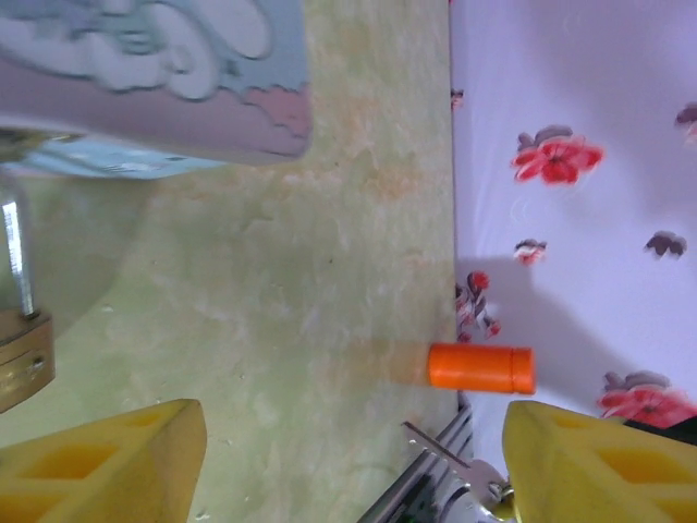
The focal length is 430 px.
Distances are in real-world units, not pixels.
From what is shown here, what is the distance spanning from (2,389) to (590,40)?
73.8cm

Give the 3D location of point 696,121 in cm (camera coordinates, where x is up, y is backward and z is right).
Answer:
(17.9, -54.3, 44.6)

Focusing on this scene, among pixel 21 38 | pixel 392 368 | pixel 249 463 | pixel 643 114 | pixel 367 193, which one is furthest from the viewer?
pixel 643 114

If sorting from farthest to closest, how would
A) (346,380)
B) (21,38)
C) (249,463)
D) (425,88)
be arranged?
(425,88)
(346,380)
(249,463)
(21,38)

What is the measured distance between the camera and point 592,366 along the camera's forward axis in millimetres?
591

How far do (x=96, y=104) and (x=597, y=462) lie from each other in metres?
0.106

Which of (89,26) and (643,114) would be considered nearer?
(89,26)

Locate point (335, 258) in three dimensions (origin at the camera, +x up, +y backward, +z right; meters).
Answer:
(0.002, -0.310, -0.009)

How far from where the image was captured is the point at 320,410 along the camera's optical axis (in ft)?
0.932

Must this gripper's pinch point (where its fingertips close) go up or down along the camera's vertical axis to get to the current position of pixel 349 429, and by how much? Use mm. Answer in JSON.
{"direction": "down", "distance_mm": 96}

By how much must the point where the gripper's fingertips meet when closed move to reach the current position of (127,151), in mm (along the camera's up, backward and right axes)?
(58, -13, -57)

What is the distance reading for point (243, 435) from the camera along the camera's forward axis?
21.8cm

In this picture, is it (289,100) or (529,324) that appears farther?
(529,324)

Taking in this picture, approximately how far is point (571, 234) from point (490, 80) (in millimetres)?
268

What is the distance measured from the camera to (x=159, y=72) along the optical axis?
93mm

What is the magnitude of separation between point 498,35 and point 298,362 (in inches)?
24.65

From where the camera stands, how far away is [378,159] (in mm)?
382

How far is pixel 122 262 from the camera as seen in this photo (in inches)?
6.42

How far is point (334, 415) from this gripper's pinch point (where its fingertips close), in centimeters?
22.1

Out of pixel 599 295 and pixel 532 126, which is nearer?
pixel 599 295

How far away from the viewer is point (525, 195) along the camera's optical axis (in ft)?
2.084

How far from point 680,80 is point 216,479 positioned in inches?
27.33

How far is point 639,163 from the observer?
0.570 meters

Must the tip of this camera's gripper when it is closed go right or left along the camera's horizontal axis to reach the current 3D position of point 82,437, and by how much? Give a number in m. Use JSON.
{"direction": "left", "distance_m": 0.047}

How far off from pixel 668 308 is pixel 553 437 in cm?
61.6

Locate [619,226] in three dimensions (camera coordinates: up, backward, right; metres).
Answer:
(0.048, -0.580, 0.370)

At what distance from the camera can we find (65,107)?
75 millimetres
